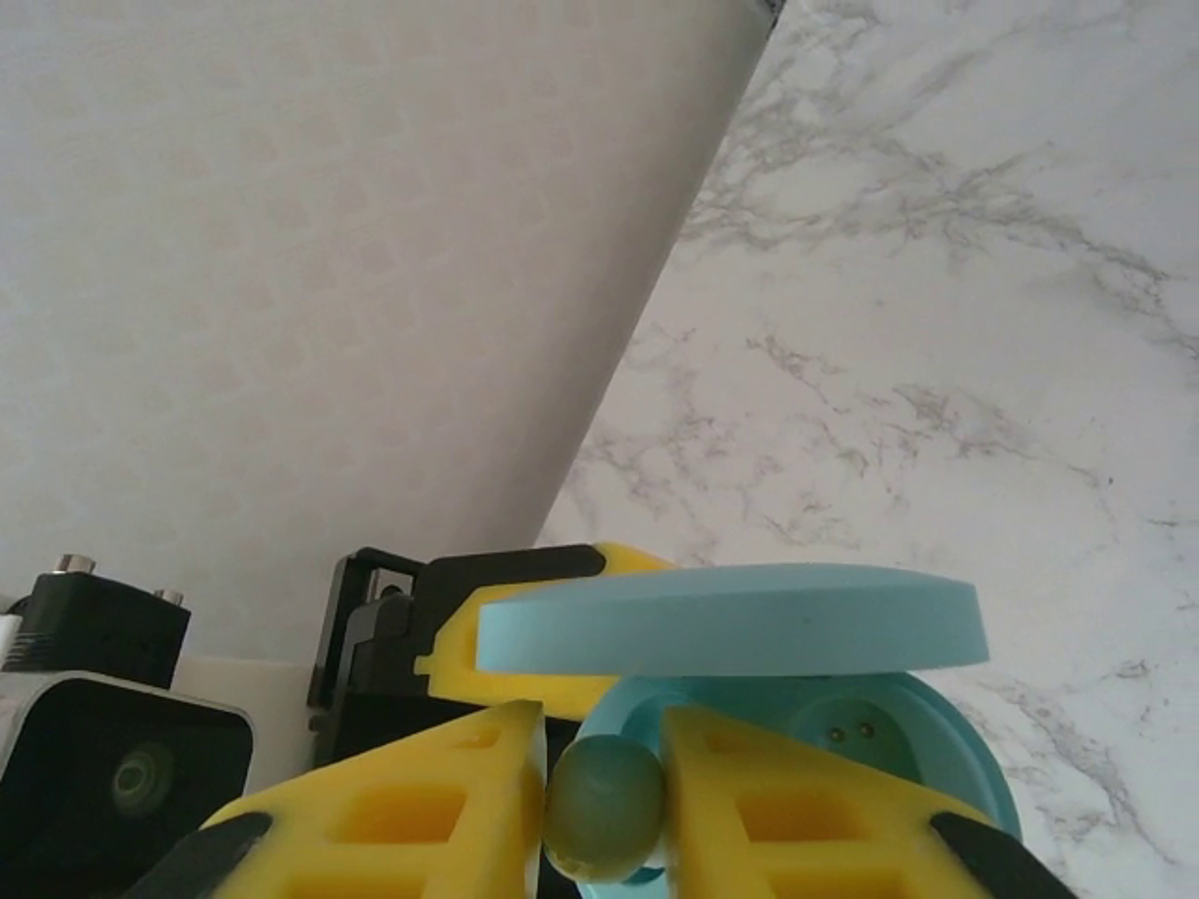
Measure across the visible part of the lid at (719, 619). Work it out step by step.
Physical size ≈ 5.2 cm
Endpoints: (480, 619), (980, 619)
Apparent size = 980 - 480 = 500 px
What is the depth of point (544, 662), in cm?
7.6
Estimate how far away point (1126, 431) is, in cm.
36.9
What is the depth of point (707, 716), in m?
0.085
